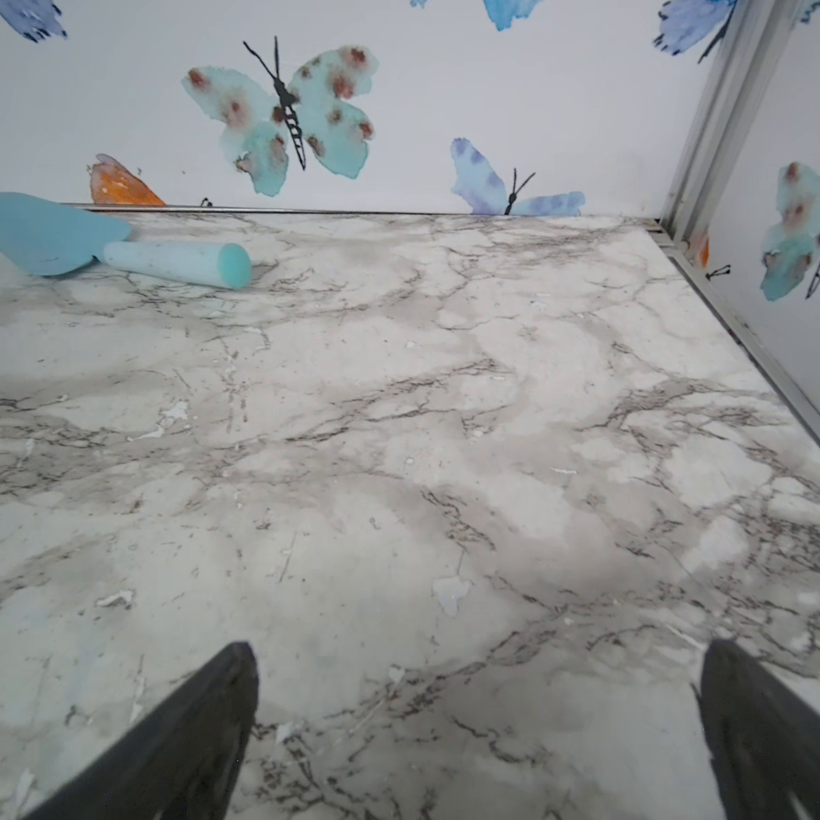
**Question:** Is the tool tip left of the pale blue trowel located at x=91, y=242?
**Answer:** no

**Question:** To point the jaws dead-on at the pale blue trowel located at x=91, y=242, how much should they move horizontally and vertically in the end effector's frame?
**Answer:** left: 25.9 cm, up: 4.2 cm

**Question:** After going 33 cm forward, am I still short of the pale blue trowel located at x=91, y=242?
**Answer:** no

